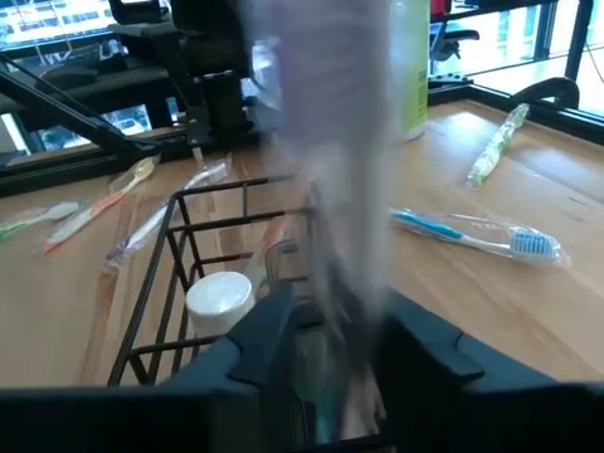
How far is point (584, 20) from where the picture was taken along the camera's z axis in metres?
2.776

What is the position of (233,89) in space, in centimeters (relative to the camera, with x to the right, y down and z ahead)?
(-9.1, -18.1, 53.7)

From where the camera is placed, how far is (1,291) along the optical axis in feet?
1.095

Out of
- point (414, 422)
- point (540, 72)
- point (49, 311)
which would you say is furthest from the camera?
point (540, 72)

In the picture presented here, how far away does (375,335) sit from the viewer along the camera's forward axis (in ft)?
0.291

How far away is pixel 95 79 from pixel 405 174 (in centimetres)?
69.6

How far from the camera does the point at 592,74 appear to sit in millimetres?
3395

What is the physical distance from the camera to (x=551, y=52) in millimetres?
3529

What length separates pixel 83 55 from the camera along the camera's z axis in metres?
0.995

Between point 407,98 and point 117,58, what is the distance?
0.711 m

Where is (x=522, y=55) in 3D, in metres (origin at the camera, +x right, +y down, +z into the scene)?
(1.929, -1.490, 3.538)

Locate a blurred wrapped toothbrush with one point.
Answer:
(320, 189)

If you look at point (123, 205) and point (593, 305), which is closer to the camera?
point (593, 305)

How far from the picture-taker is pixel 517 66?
3536mm

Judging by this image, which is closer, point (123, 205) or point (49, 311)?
point (49, 311)

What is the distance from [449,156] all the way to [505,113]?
0.539 ft

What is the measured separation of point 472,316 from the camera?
249mm

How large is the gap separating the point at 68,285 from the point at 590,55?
449.6cm
